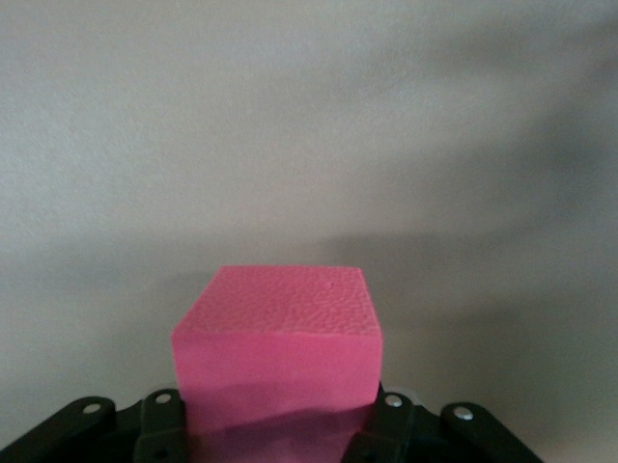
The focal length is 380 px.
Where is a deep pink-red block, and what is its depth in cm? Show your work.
Pixel: (277, 344)
Edge pixels: (175, 364), (380, 364)
Span in the image = 380 - 175 = 205 px
True span ~ 6.0 cm
Distance from the camera = focal length * true span / span in the image = 380 * 6.0 / 205 = 11.1 cm
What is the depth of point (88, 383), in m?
0.236
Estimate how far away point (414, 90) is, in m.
0.211
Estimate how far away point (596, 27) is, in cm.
21.0
